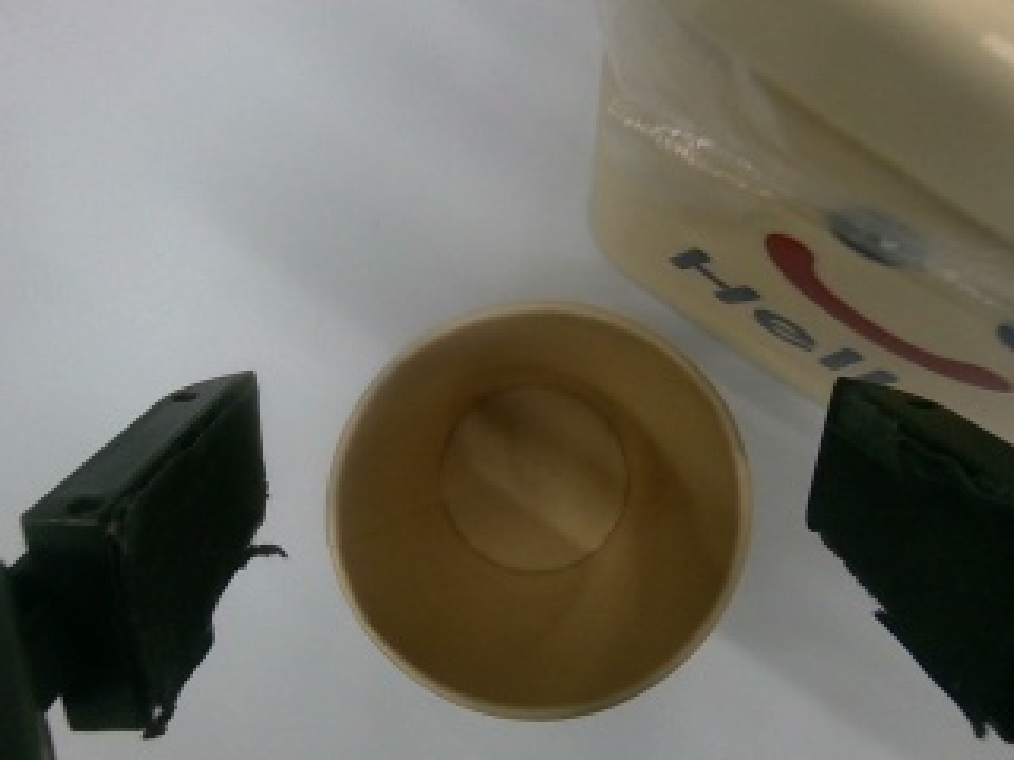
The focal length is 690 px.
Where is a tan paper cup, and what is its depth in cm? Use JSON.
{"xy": [540, 479], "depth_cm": 20.1}
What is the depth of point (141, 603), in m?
0.07
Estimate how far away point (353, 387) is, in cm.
20.9
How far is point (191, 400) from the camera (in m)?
0.09
